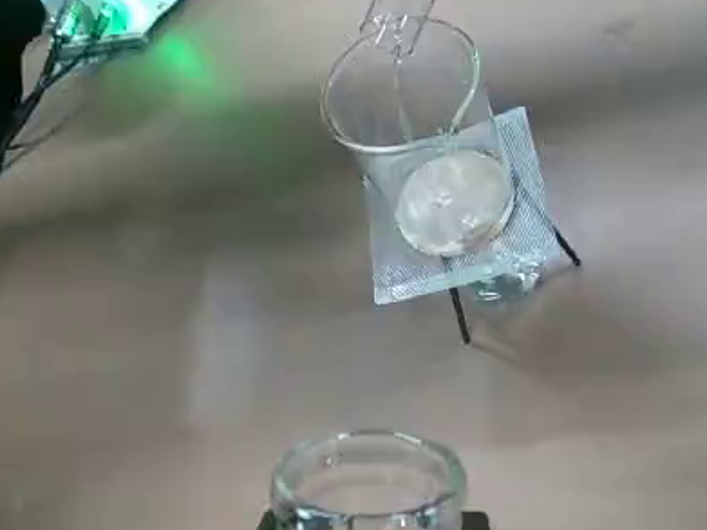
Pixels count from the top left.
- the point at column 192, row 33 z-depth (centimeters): 91.0
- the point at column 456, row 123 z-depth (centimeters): 36.5
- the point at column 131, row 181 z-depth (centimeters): 82.6
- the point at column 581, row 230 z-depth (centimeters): 57.3
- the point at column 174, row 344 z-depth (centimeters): 69.3
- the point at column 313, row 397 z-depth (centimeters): 60.5
